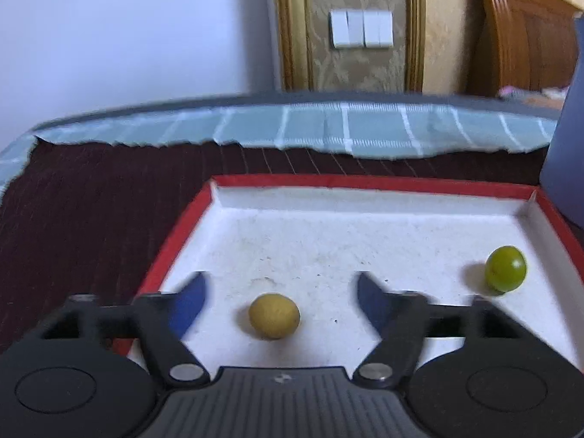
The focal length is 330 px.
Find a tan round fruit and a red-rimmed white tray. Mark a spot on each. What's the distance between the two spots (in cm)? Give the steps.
Tan round fruit: at (273, 315), depth ≈ 18.1 cm
Red-rimmed white tray: at (371, 184), depth ≈ 27.1 cm
Gap in the image plane ≈ 11.5 cm
Depth gap = 27.1 - 18.1 = 9.0 cm
Distance = √(gap in the image plane² + depth gap²) = √(11.5² + 9.0²) = 14.6 cm
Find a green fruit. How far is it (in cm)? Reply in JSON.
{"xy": [505, 269], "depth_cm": 18.2}
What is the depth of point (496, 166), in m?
0.327
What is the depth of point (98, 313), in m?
0.082
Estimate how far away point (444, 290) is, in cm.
20.5
